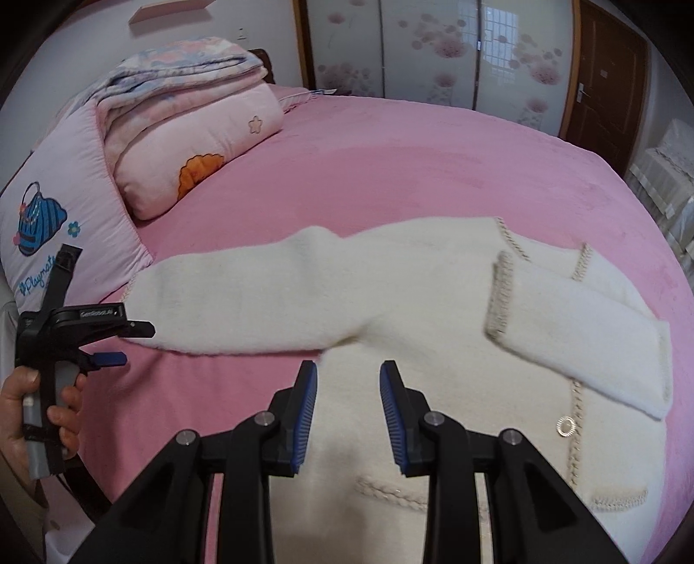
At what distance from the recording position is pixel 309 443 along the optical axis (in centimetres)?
20.5

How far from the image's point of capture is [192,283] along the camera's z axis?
333 millimetres

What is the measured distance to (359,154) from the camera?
0.59m

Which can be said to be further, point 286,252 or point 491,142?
point 491,142

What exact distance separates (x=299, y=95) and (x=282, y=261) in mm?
1262

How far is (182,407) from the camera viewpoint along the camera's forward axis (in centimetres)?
23.6

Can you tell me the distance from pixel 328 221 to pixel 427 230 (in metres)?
0.15

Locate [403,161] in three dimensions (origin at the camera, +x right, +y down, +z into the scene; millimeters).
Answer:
(132, -323, 555)

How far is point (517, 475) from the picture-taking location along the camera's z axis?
4.9cm

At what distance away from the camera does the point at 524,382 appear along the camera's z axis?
22.2 cm

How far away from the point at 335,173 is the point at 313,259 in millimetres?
296

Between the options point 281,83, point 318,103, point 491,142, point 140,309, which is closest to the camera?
point 140,309

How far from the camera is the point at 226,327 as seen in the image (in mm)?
289

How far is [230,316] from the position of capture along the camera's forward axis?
0.30 metres

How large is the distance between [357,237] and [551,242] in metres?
0.34

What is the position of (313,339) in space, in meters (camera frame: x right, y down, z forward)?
(-0.034, 0.041, 0.269)

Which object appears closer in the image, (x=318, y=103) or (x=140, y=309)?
(x=140, y=309)

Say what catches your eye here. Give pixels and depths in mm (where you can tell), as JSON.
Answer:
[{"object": "cream fuzzy cardigan", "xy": [434, 347], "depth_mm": 256}, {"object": "bed", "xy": [391, 165], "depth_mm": 541}, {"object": "lilac pillow", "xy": [57, 217]}]
